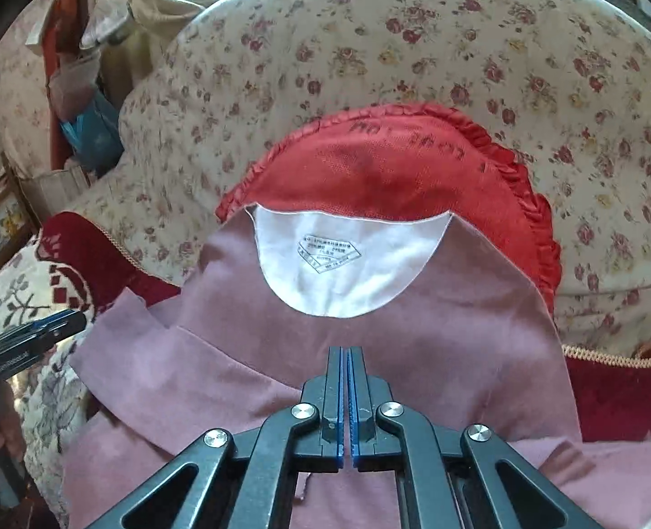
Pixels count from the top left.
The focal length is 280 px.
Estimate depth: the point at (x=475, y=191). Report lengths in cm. 20.3
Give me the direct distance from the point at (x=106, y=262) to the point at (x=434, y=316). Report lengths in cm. 51.6
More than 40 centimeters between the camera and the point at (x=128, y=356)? Nope.
